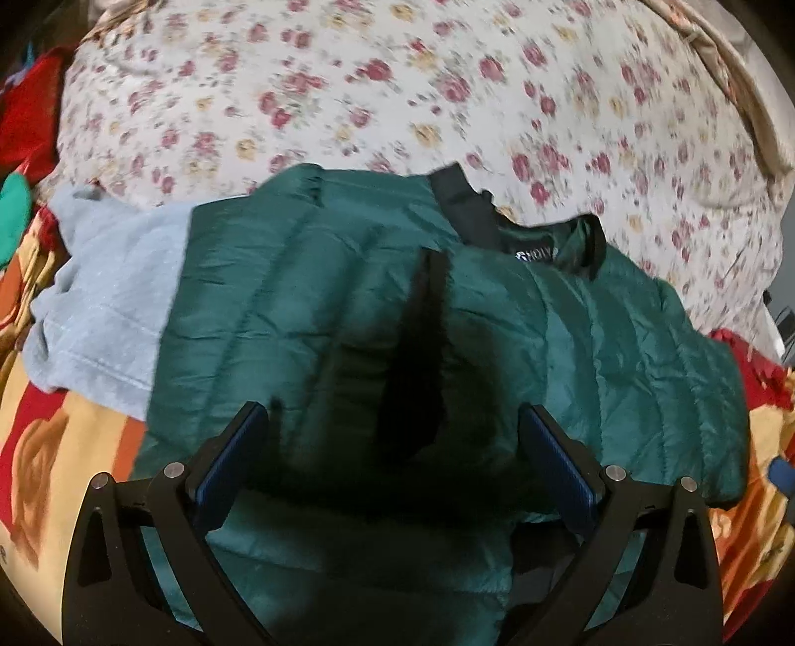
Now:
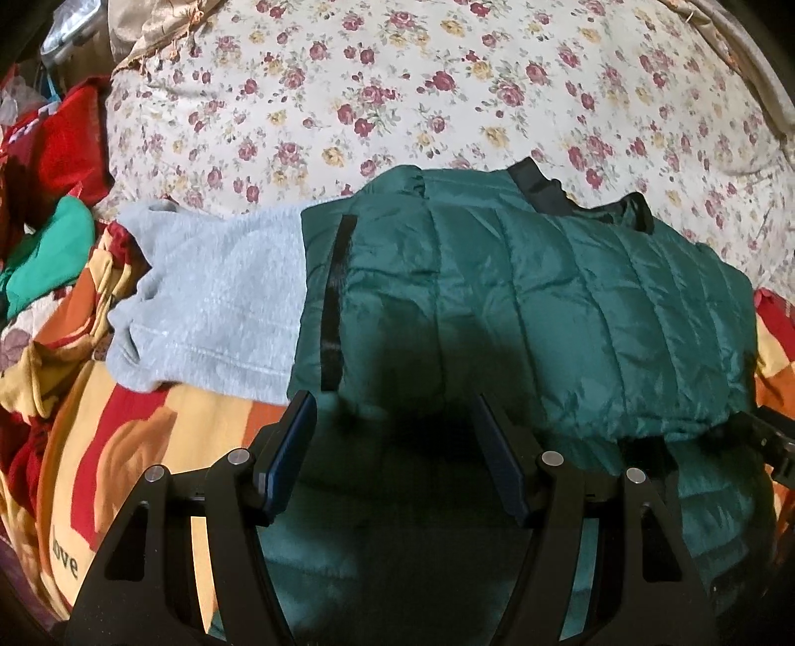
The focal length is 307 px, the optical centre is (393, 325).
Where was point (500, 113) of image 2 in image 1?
[437, 109]
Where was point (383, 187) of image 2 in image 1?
[278, 187]
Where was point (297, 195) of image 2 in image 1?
[207, 190]
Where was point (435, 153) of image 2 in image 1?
[353, 150]
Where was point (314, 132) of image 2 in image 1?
[234, 122]
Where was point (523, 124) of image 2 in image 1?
[462, 124]
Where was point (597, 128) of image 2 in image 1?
[554, 136]
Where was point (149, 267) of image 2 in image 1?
[69, 257]
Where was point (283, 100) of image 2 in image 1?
[214, 84]
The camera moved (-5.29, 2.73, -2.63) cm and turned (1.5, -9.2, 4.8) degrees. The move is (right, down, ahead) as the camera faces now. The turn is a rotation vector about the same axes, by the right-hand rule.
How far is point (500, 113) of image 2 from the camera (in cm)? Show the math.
Same point in image 1: (437, 109)
Lens distortion: too large to triangulate
Depth by eye ~ 25.5 cm
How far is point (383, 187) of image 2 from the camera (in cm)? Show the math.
Same point in image 1: (278, 187)
Lens distortion: too large to triangulate
Depth by eye ~ 23.7 cm
